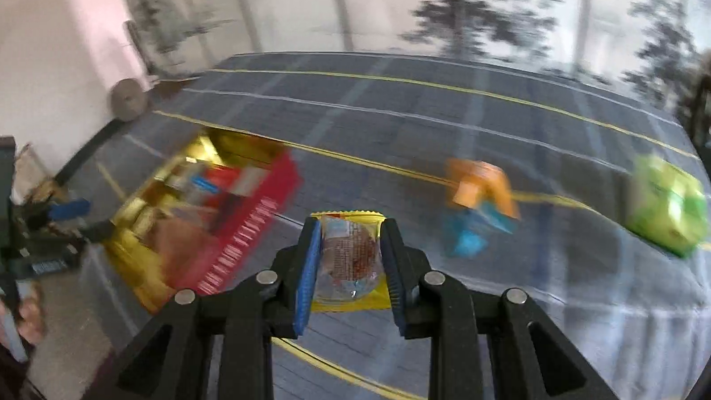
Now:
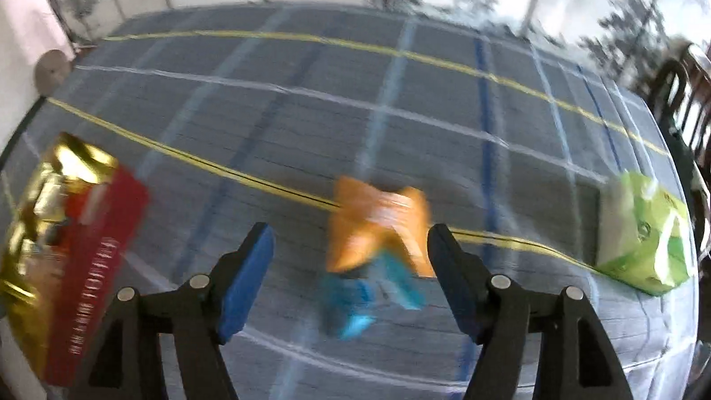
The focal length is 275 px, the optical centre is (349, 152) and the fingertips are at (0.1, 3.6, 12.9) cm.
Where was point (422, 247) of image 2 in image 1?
[508, 196]
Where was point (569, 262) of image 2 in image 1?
[603, 216]
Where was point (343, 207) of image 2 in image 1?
[452, 177]
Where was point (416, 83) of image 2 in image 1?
[489, 111]
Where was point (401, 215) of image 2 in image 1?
[496, 176]
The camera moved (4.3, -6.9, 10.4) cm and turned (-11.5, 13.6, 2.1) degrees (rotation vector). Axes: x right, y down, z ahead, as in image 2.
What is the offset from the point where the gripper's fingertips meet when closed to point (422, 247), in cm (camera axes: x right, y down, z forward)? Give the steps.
Match in image 1: (508, 196)
Lens distortion: significant, but it mostly cancels in the depth
With the camera's turn undone = (508, 196) rotated by (11.5, -13.6, -2.1) degrees = (429, 135)
Disparity in y = 135 - 247 = -112 px
Pixels from centre = 135 - 152 = -17 px
Depth = (focal length * move down - pixels from centre * move ahead) / disparity = (275 * (-6.9) - (-17) * 10.4) / (-112) = (-1897.5 - (-176.8)) / (-112) = -1720.7 / (-112) = 15.4 cm
Right of the camera ≈ 4.4 cm
Down from the camera ≈ 5.7 cm
From the fingertips = (right, down, depth) - fingertips = (4.4, 5.7, 15.4) - (0.1, 3.6, 12.9) = (4.3, 2.1, 2.5) cm
Would the fingertips close on that exact spot? no
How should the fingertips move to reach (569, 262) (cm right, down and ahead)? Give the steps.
Match in image 1: (603, 216)
Lens distortion: too large to triangulate
Estimated depth ≈ 14.4 cm
Right of the camera ≈ 16.5 cm
Down from the camera ≈ 8.2 cm
From the fingertips = (right, down, depth) - fingertips = (16.5, 8.2, 14.4) - (0.1, 3.6, 12.9) = (16.4, 4.6, 1.5) cm
Would the fingertips close on that exact spot? no
